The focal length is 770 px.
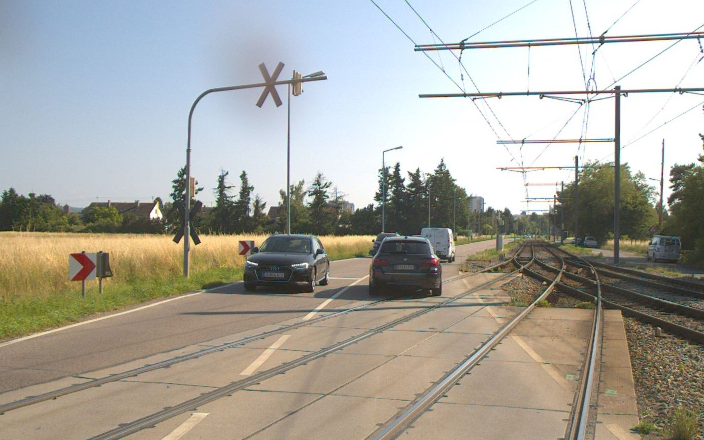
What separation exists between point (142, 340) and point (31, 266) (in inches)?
238

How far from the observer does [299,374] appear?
28.0ft

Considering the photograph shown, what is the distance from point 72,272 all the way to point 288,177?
22063mm

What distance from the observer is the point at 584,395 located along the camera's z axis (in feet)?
24.6

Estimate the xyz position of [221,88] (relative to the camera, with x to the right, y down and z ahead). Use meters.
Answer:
(-3.70, -3.56, 22.31)

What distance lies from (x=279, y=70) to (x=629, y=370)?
15.4 meters

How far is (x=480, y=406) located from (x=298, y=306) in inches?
377

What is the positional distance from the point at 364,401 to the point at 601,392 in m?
2.37

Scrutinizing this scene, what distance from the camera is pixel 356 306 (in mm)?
16572

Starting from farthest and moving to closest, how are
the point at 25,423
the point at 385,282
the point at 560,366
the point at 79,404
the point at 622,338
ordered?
the point at 385,282
the point at 622,338
the point at 560,366
the point at 79,404
the point at 25,423

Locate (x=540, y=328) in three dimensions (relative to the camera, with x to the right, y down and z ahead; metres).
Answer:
(3.11, 1.71, 12.64)

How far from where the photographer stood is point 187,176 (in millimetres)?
22490

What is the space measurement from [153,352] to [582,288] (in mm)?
17866

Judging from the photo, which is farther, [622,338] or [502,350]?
[622,338]

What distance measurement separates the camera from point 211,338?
11.4m

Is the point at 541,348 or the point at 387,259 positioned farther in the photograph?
the point at 387,259

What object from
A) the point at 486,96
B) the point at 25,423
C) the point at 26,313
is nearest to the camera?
the point at 25,423

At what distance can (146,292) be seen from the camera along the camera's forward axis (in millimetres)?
17107

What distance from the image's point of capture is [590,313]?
1509 cm

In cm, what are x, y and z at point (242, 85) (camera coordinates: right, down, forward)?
(-311, -365, 2227)

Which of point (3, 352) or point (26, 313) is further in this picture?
point (26, 313)

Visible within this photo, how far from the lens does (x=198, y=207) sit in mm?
22679

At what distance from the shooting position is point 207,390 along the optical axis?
7.68 meters
